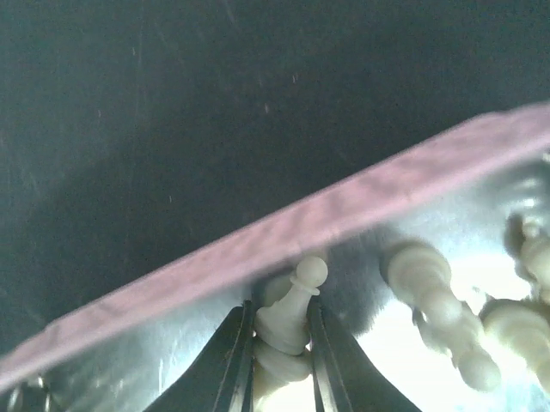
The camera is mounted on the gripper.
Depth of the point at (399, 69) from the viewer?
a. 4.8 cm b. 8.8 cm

b. 8.8 cm

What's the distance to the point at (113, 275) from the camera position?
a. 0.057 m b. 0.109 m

b. 0.109 m

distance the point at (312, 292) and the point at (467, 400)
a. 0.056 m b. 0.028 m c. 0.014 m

a. 0.056 m

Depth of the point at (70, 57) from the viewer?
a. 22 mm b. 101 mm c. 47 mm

b. 101 mm

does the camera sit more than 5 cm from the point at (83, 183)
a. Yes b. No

a. Yes

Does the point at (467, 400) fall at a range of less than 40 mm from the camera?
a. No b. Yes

a. No

